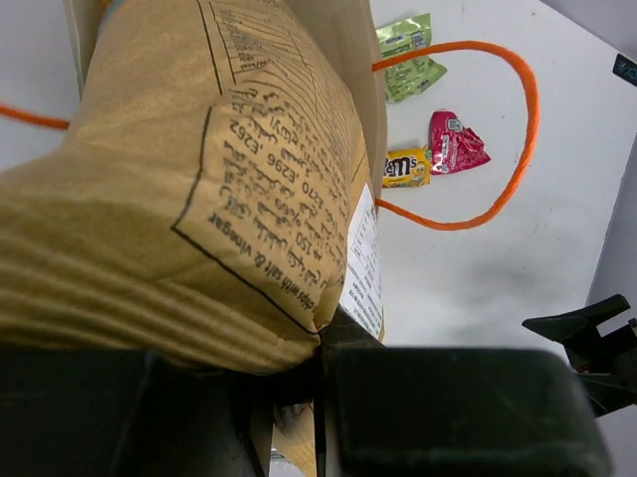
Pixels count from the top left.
grip width for the pink-red packet	7.4 cm
camera-nearest of the pink-red packet and the pouch	the pouch
